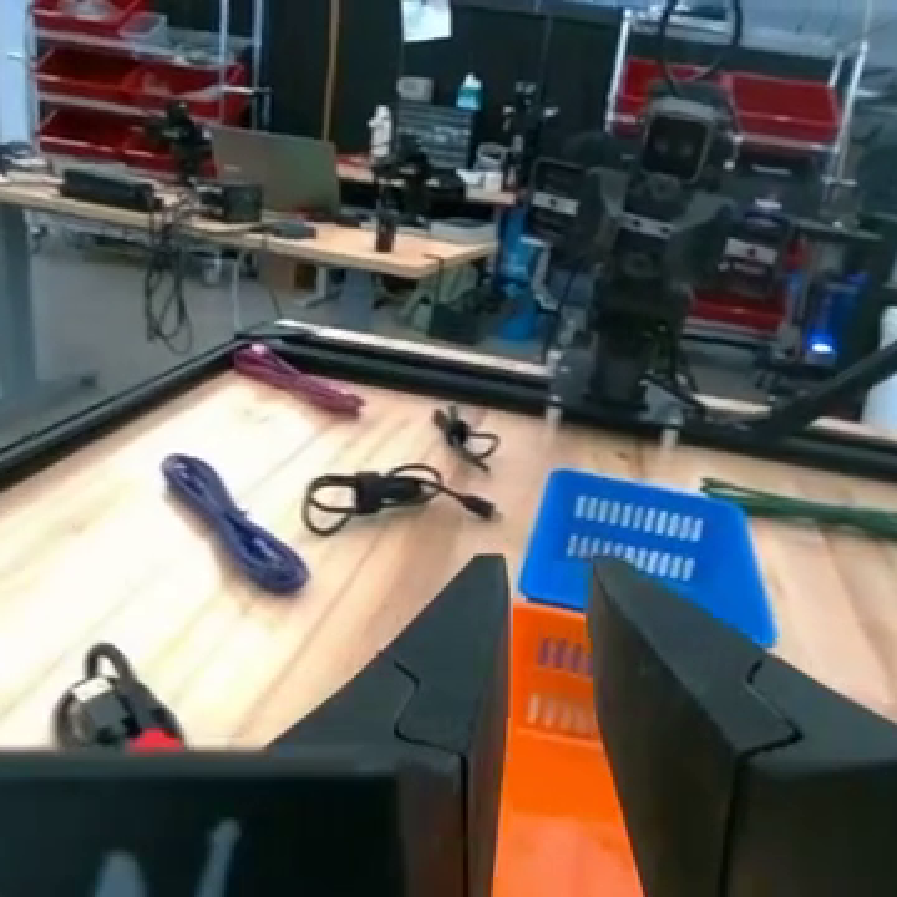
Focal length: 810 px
How much should the claw move across and up or down to aim at the orange basket near 564,855? Round it. 2cm to the right, 18cm down
The blue basket near 659,526, left or right of the fingertips, and how much? Round it. 10cm to the right
gripper pushed 31cm where it points... still short of the orange basket near 564,855? no
Measured only along the gripper's pointing direction, how far away from the fingertips is the blue basket near 659,526? Round it. 35cm
